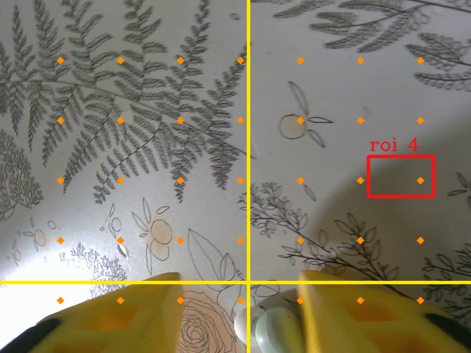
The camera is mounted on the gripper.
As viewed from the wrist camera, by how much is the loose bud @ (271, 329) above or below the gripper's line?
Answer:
Down 1.4 centimetres
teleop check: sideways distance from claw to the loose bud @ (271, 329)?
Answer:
Right 1.0 centimetres
